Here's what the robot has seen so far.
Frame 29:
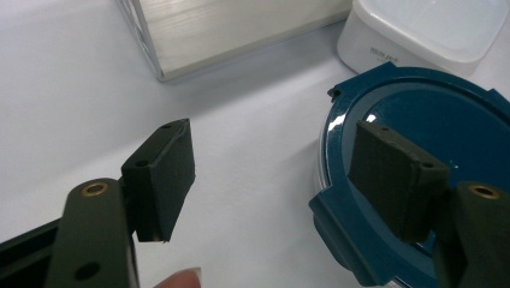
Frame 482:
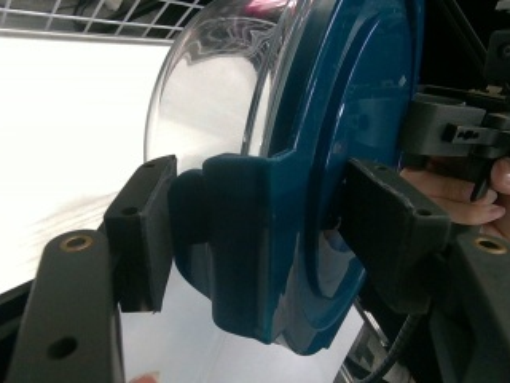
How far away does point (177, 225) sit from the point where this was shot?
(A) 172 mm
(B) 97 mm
B

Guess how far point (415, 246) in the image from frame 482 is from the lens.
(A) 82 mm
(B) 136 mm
A

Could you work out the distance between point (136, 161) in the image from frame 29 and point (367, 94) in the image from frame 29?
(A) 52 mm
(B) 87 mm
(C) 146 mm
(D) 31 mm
C

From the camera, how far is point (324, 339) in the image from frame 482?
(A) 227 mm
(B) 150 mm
B

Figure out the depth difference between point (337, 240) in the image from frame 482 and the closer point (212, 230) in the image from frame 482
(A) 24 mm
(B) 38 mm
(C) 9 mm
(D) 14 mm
B

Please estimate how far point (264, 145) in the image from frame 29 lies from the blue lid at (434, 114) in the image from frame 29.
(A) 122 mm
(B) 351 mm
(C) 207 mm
A

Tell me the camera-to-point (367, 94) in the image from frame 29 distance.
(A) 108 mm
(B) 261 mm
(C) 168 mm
C

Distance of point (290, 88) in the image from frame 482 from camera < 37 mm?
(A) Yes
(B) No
B

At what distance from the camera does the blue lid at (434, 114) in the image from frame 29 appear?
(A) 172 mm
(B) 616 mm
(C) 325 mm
A

